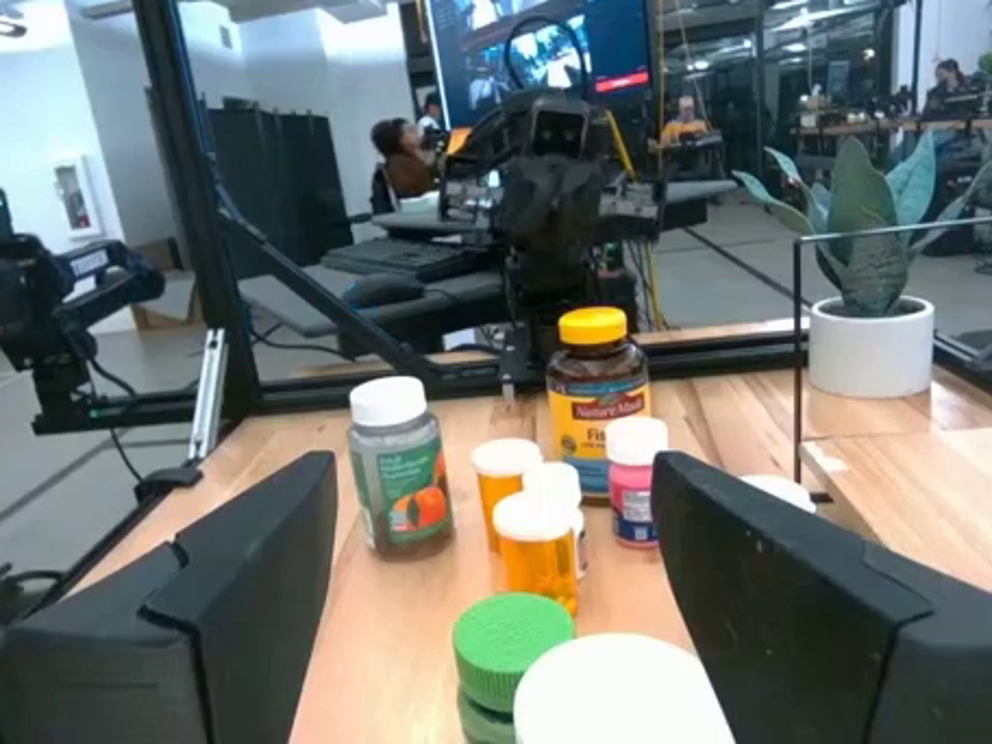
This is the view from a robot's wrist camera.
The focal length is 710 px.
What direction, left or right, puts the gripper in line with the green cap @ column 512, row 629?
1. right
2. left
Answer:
1. right
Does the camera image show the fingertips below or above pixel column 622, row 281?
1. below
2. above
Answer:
1. below
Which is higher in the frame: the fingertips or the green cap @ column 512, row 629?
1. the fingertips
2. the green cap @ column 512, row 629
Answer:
1. the fingertips
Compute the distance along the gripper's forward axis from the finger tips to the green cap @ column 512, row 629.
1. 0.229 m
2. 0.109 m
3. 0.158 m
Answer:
2. 0.109 m
